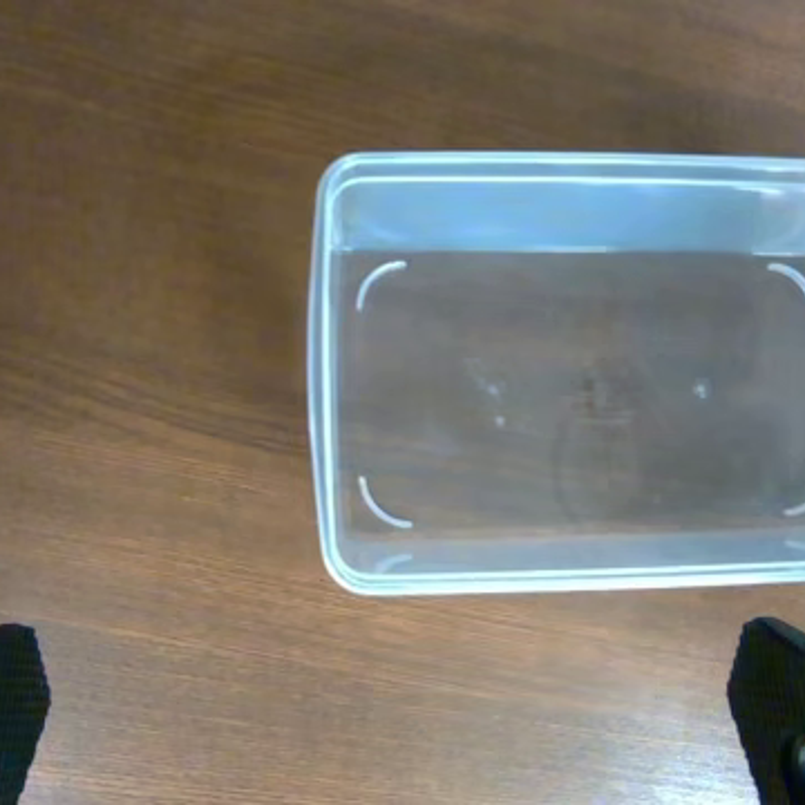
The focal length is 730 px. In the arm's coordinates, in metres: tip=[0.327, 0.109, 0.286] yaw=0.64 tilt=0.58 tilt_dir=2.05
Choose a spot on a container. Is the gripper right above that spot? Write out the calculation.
Container: pixel (647, 345)
Going straight down, the gripper lands at: (335, 530)
Error right in the image ≈ 0.179 m
Error up in the image ≈ 0.105 m
Image right, in the arm's axes = (cos(yaw), sin(yaw)) = (cos(0.64), sin(0.64)) = (0.802, 0.597)
Image up, in the arm's axes = (-sin(yaw), cos(yaw)) = (-0.597, 0.802)
Move = error right · image right + error up · image up = 0.179 · (0.802, 0.597) + 0.105 · (-0.597, 0.802) = (0.081, 0.191) m
Target = tip + move = (0.327, 0.109) + (0.081, 0.191) = (0.408, 0.300) m
Length of the move = √(0.081² + 0.191²) = 0.207 m
Lined up (within 0.02 m)? 0.207 ≥ 0.02, so no
